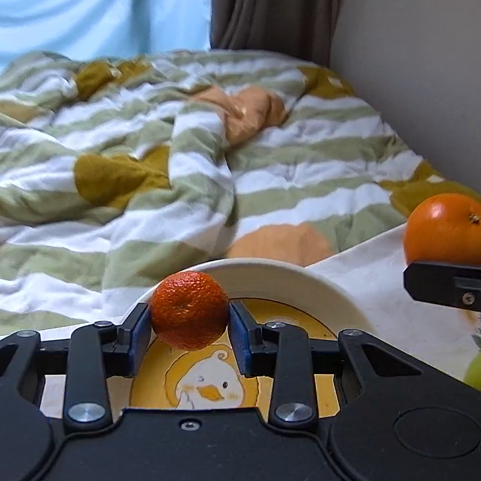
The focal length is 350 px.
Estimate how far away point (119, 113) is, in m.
0.786
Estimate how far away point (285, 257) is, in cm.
46.0
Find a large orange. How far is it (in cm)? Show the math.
Location: (188, 305)
Edges: (188, 271), (188, 350)
Size in pixels = 350 − 271 = 79 px
Physical size ≈ 3.3 cm
Distance = focal length × physical size ÷ size in pixels = 350 × 3.3 ÷ 79 = 14.6 cm
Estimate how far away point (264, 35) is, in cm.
114.2
